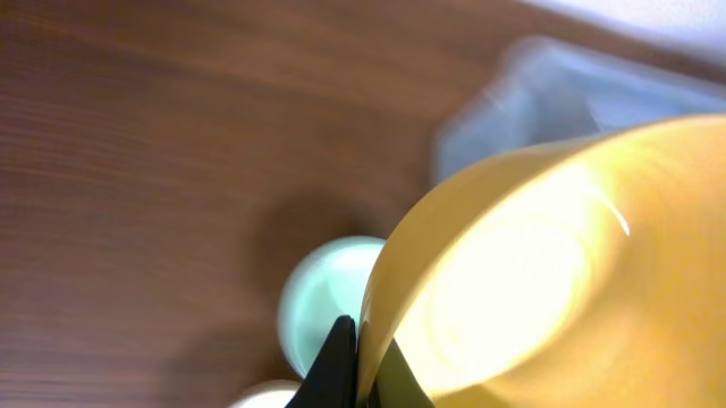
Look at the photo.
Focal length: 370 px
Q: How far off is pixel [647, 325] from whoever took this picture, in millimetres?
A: 135 millimetres
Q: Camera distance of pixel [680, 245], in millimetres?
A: 129 millimetres
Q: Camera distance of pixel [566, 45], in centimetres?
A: 39.5 centimetres
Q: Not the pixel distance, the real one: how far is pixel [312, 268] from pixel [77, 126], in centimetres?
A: 21.3 centimetres
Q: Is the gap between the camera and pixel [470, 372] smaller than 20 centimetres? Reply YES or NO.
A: YES
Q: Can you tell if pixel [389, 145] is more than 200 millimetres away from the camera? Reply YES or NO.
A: YES
